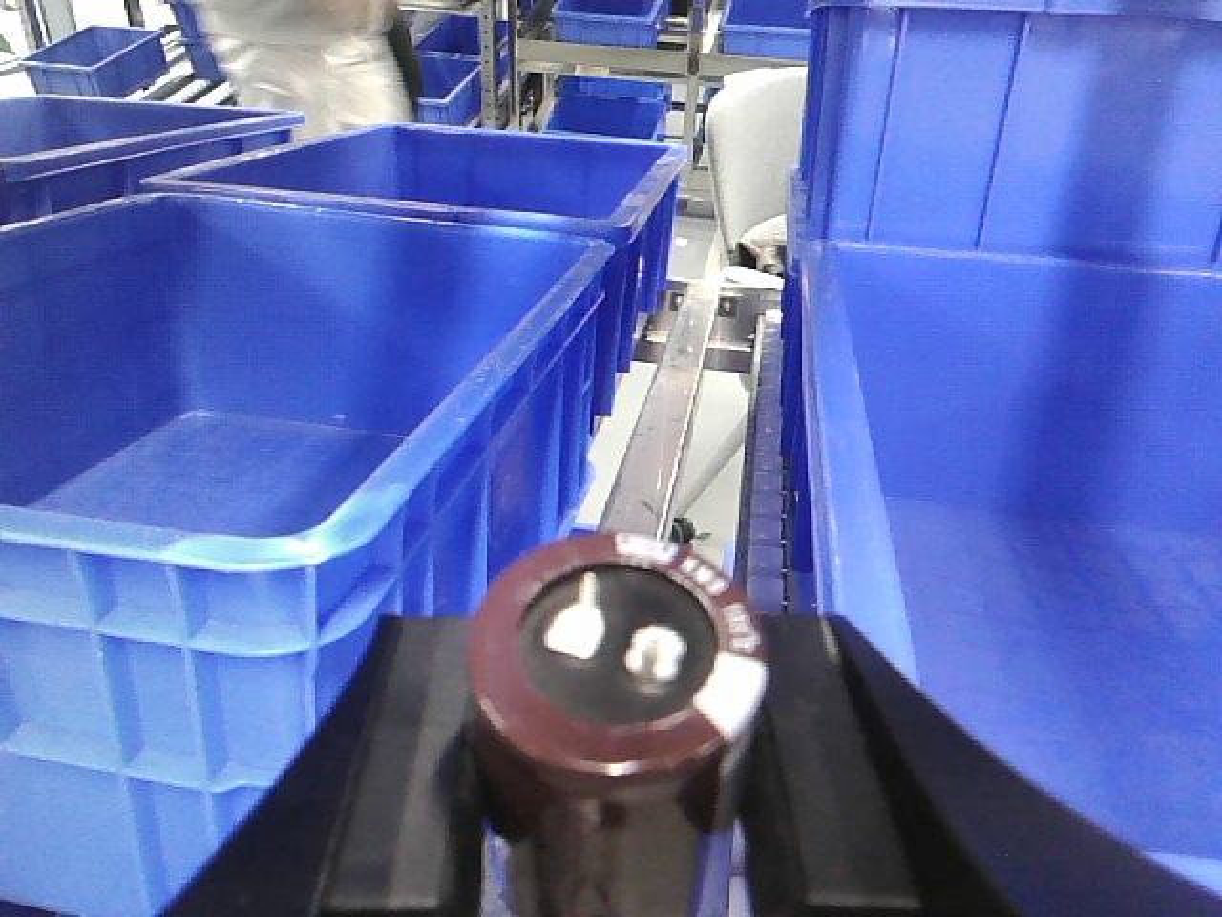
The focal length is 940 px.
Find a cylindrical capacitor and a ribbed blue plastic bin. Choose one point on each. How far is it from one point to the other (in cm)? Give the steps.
Cylindrical capacitor: at (621, 677), depth ≈ 8.7 cm
Ribbed blue plastic bin: at (256, 459), depth ≈ 63.3 cm
Offset across the image ≈ 24.0 cm
Depth offset = 63.3 − 8.7 = 54.6 cm
Total distance = √(offset across the image² + depth offset²) = √(24.0² + 54.6²) = 59.6 cm
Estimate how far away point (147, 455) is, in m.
0.623
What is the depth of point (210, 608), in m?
0.239
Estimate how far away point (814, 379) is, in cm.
36.3
